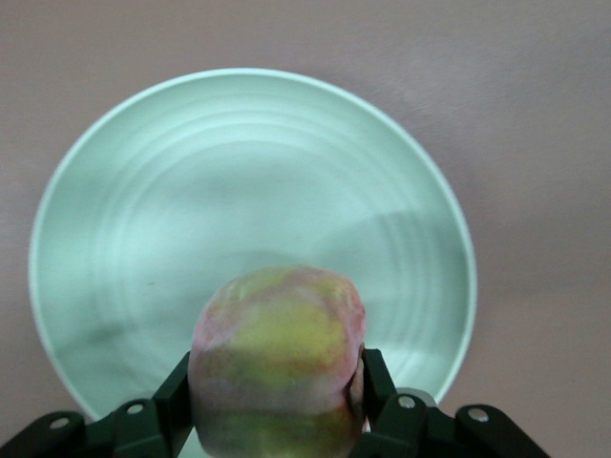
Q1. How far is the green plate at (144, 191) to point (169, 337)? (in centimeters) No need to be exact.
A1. 9 centimeters

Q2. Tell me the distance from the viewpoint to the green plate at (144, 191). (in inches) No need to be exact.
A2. 8 inches

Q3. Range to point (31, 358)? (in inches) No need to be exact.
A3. 9 inches

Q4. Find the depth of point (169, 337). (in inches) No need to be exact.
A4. 9 inches

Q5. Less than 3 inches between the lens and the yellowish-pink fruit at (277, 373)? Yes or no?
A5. No

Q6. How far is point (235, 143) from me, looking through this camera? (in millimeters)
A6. 195 millimeters

